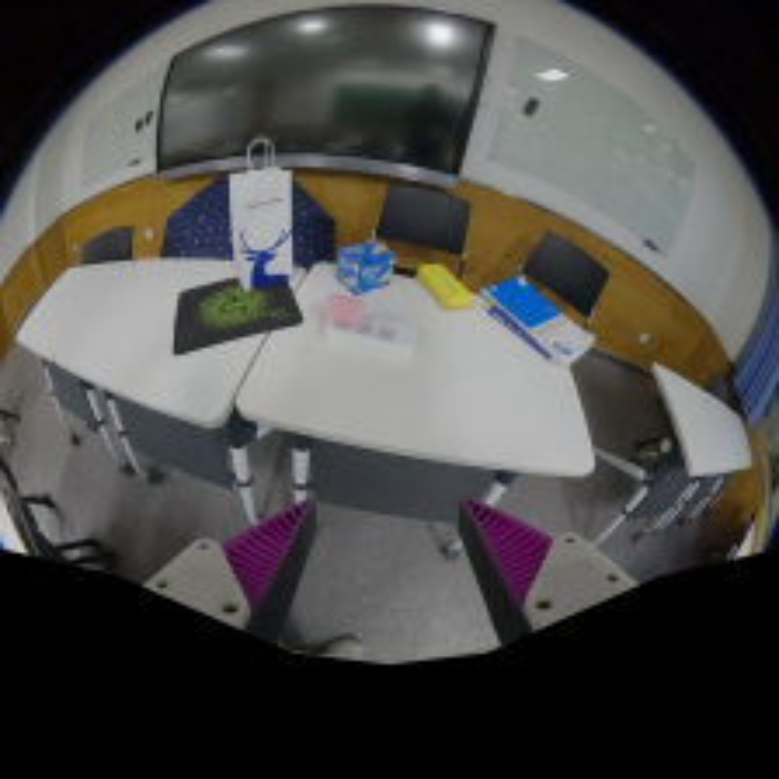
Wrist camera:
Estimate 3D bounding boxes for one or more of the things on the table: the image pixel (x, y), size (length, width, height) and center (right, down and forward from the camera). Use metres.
white power strip: [391, 339]; [0.181, 0.073, 0.032]; [-0.040, -0.102, 0.596] m

